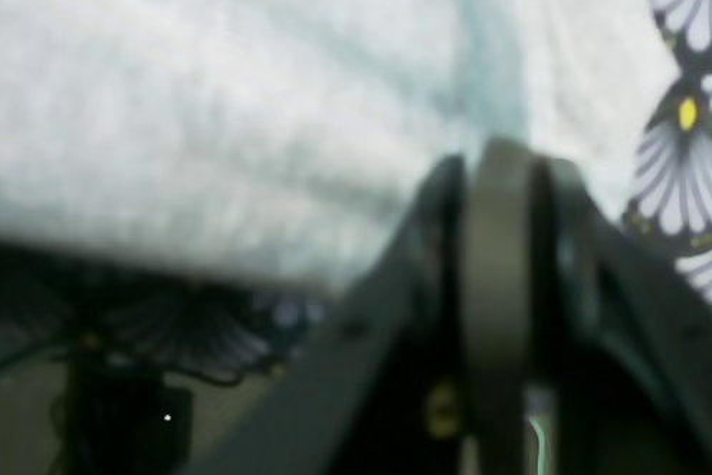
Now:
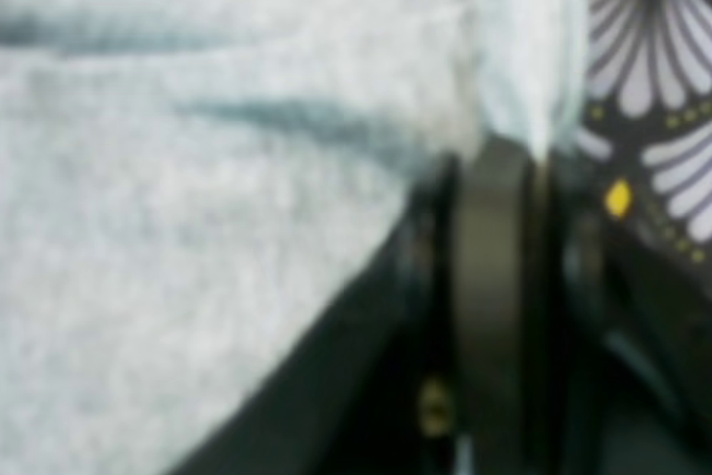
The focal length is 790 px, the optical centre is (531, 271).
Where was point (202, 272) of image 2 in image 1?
out of view
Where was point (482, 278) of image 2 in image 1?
moved
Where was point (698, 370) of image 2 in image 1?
on the gripper
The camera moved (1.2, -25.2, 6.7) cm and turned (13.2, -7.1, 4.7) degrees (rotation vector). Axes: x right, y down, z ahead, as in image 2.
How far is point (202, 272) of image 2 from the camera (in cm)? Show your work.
Same point in image 1: out of view, so can't triangulate
Depth ≈ 12.8 cm
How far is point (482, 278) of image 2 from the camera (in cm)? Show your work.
Same point in image 1: it moved, so can't triangulate
Depth ≈ 9.4 cm
